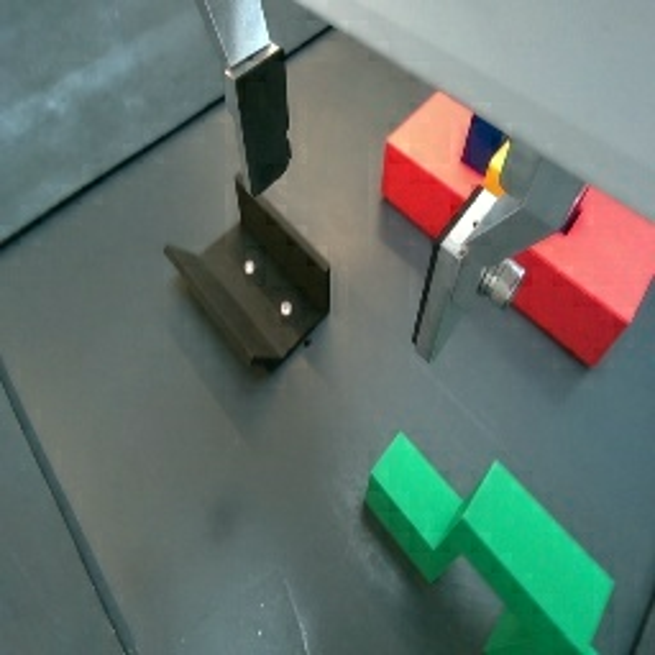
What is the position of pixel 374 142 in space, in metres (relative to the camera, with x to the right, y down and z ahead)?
(0.064, -0.163, 0.466)

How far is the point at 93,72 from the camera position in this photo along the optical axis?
0.428 m

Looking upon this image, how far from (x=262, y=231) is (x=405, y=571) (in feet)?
0.803

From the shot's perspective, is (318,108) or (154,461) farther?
(318,108)

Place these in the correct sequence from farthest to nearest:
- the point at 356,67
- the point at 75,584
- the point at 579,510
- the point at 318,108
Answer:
the point at 356,67 > the point at 318,108 > the point at 579,510 > the point at 75,584

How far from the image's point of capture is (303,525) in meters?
0.284

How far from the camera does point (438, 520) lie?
9.51 inches

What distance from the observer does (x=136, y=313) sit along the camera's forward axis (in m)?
0.362

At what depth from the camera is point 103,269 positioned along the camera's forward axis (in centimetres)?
38.4

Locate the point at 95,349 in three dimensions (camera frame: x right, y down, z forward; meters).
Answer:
(-0.196, 0.014, 0.347)

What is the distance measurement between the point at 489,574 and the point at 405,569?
88 mm

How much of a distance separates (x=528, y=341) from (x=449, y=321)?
0.866 feet

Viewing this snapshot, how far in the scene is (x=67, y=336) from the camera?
35.2cm

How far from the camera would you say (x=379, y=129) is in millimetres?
476

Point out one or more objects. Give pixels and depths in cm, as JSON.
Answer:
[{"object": "board", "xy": [594, 280], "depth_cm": 31.0}, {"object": "fixture", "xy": [259, 285], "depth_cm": 36.8}]

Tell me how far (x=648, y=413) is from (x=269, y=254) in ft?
1.102

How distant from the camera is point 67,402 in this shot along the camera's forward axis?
0.325 meters

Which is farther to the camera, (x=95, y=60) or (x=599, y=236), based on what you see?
(x=95, y=60)
